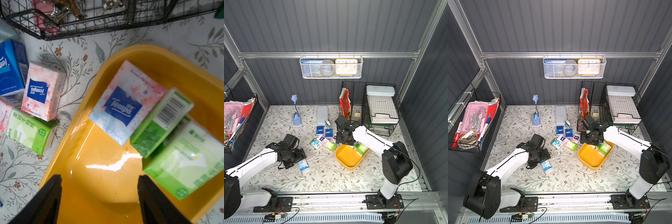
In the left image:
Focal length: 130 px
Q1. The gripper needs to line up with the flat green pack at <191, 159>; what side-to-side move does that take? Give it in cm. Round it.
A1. 9 cm to the right.

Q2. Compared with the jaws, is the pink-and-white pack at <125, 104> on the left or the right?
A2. Right!

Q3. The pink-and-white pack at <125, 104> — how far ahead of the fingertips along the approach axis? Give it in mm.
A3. Roughly 61 mm.

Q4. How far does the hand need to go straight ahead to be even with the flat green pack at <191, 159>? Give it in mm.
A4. Approx. 30 mm.

